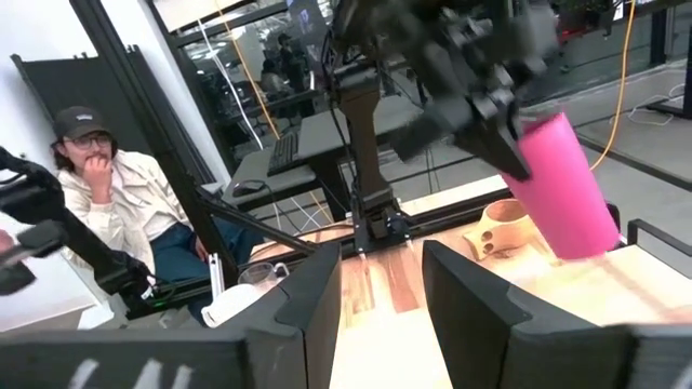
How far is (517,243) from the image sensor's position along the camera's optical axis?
646 mm

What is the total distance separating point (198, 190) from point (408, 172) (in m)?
2.71

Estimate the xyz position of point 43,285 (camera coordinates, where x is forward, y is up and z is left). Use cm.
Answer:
(290.5, -76.6, 259.6)

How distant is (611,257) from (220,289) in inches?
27.91

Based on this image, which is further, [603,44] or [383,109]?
[603,44]

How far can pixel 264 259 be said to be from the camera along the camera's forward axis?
0.89 m

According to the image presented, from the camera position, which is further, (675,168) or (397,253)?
(675,168)

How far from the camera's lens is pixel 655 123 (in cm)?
273.8

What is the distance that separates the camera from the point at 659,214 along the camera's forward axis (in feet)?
6.12

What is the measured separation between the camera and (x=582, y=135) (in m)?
2.93

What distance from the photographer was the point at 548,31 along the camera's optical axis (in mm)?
293

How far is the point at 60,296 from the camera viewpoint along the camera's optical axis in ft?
9.69

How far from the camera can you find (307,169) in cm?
128.3

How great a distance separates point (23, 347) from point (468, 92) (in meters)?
0.30

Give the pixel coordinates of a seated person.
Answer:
(119, 211)

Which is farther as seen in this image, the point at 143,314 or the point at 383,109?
the point at 383,109

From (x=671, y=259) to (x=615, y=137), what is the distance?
3003mm

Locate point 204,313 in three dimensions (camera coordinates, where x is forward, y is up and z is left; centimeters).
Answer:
(66.0, -22.6, 28.1)
